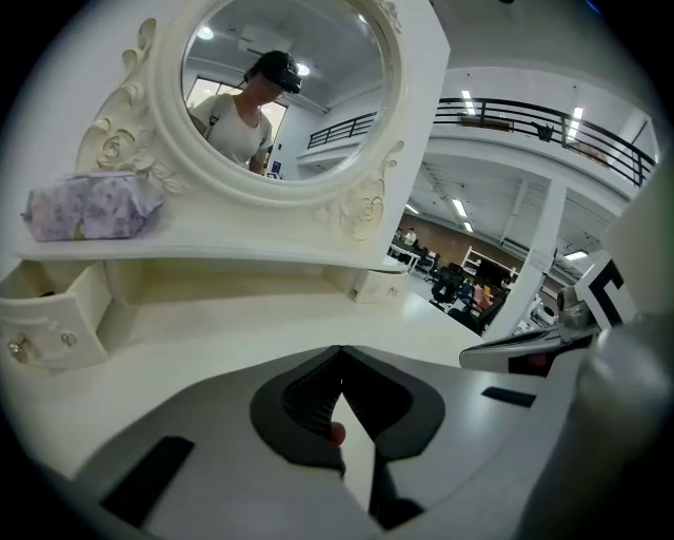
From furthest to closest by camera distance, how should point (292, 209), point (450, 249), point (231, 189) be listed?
1. point (450, 249)
2. point (292, 209)
3. point (231, 189)

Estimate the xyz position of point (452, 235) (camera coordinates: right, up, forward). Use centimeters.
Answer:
(350.2, 102.4, 424.5)

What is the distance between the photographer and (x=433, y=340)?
0.281 meters

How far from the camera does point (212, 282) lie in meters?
0.225

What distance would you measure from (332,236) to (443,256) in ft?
17.028

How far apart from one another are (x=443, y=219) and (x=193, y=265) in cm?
565.2

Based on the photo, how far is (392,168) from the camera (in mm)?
381

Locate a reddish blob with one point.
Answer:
[334, 429]

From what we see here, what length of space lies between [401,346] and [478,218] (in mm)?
5295

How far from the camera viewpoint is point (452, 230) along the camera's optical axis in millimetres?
4244

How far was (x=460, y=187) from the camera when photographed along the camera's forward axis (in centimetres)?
286.8

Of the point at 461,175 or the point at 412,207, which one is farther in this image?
the point at 412,207

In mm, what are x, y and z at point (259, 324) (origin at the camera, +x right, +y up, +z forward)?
(-106, -74, 195)

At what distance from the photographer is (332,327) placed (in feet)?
0.786

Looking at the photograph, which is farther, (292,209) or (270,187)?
(292,209)

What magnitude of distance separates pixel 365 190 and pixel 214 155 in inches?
12.69

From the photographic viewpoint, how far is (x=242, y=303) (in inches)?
8.49

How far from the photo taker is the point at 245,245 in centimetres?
18.0
